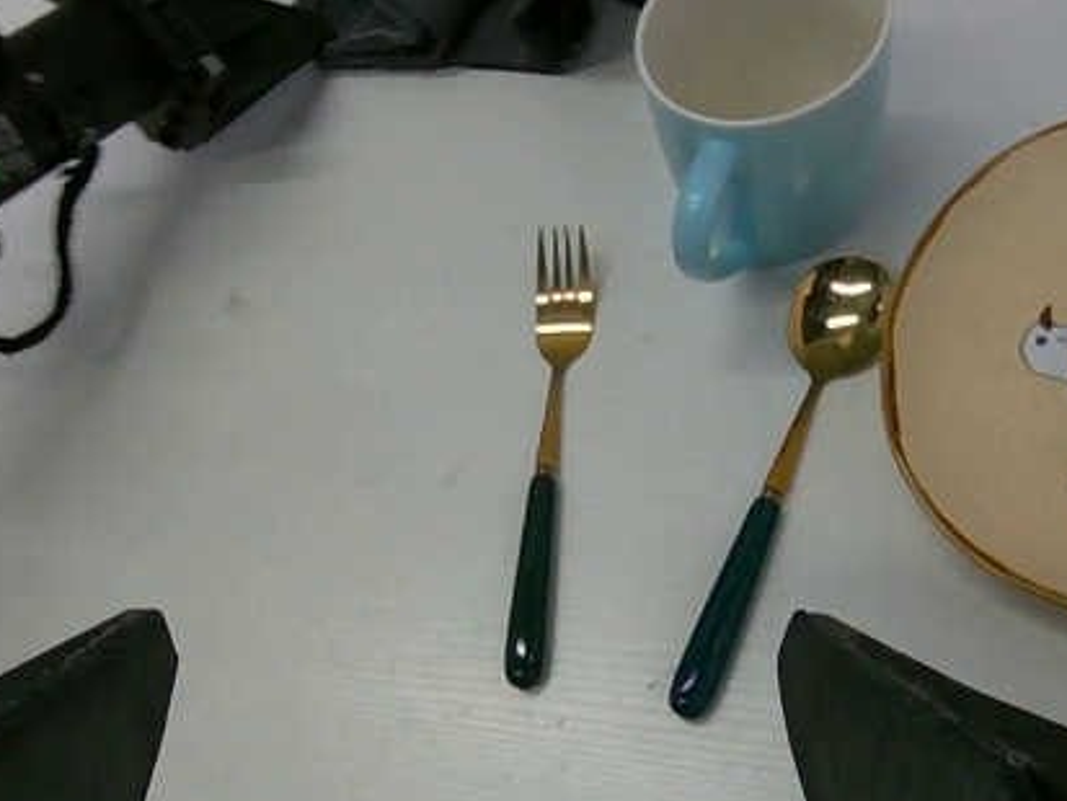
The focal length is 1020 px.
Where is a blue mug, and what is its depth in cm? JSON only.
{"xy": [763, 42], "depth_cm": 35.3}
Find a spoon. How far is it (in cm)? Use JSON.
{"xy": [835, 319], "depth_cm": 36.8}
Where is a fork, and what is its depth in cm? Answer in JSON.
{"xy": [567, 298], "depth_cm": 42.8}
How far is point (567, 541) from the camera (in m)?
0.394
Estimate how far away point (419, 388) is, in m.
0.440
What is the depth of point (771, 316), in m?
0.400
